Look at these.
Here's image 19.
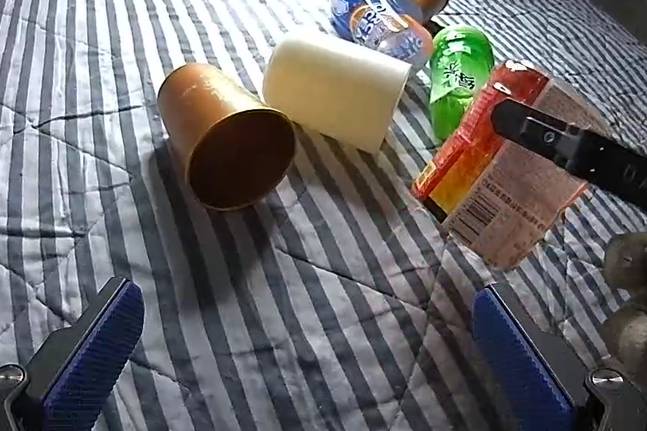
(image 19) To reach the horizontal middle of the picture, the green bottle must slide left.
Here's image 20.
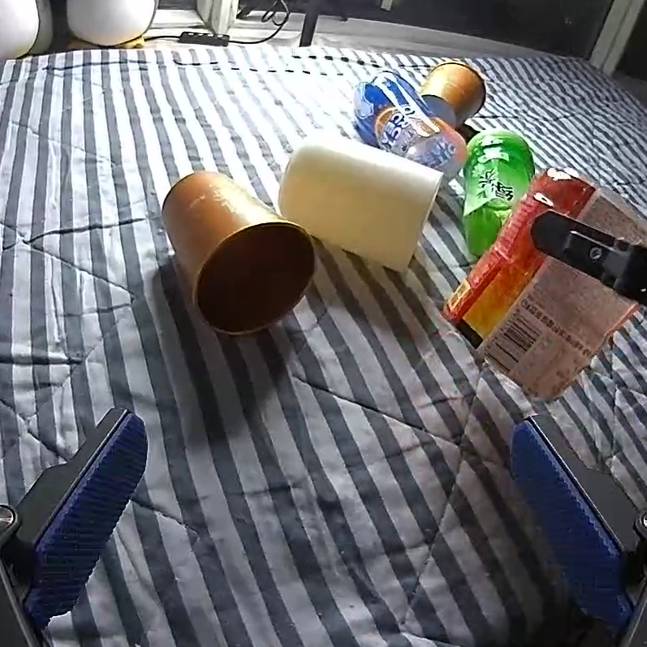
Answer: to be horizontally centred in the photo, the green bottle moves left.
